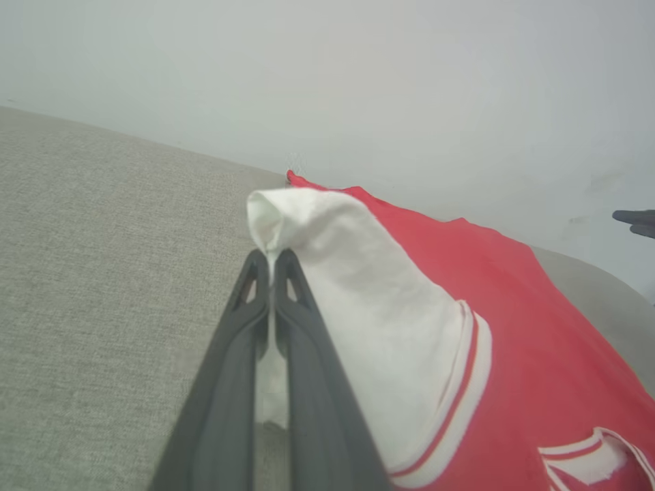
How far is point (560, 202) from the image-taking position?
753 mm

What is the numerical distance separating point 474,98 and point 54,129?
611mm

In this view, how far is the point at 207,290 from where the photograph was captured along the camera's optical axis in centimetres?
21.3

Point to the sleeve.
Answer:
[367,301]

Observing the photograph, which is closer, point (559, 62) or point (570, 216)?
point (559, 62)

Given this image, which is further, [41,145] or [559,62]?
[559,62]

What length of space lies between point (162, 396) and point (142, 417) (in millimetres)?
12

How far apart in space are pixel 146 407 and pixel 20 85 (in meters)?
0.58

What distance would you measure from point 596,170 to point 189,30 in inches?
31.56

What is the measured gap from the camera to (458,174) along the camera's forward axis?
666mm

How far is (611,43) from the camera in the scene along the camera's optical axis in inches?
22.26

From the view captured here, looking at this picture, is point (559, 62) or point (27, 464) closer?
point (27, 464)

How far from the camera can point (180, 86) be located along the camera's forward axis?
18.94 inches

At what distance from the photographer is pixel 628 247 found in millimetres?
879

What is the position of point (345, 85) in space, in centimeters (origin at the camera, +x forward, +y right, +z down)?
(52.9, 2.8, -25.5)

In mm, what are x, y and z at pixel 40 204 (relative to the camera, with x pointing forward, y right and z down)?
(211, -206, -29)

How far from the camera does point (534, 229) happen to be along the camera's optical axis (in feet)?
2.59

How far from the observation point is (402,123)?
584 millimetres
